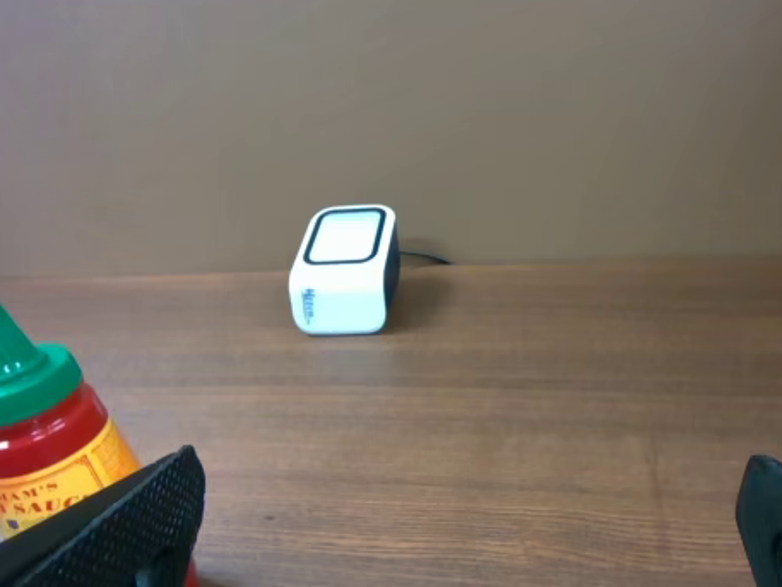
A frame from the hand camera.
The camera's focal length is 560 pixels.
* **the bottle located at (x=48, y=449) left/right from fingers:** left: 6.2 in
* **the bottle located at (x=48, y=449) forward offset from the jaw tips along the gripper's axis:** 3.4 in
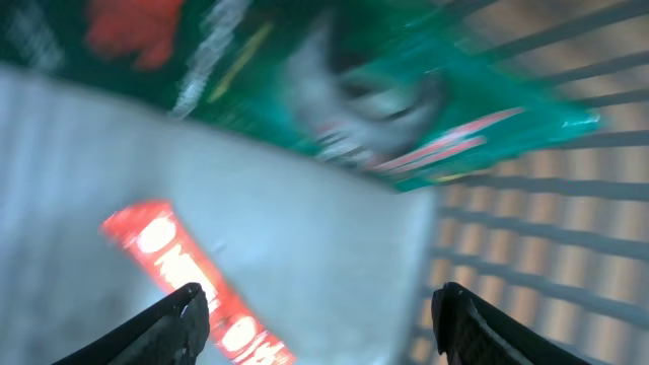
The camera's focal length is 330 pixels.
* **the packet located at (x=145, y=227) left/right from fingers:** left: 3.9 in
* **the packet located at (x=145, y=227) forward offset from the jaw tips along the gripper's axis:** 3.2 in
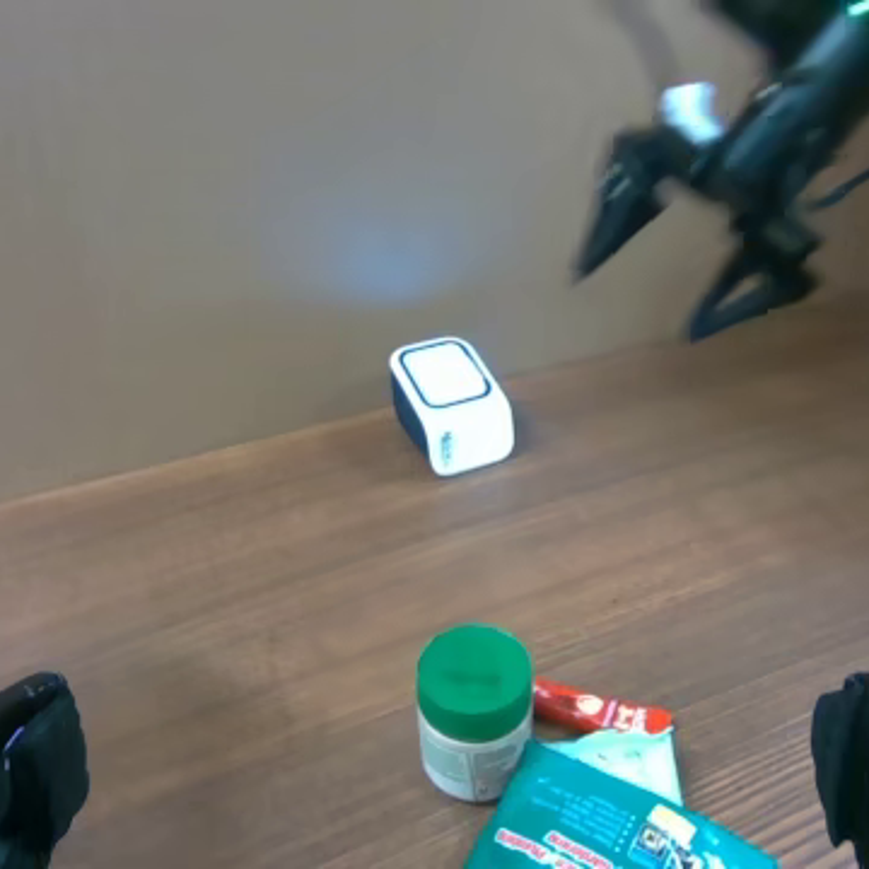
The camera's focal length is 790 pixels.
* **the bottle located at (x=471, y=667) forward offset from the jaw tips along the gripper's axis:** 10.4 in
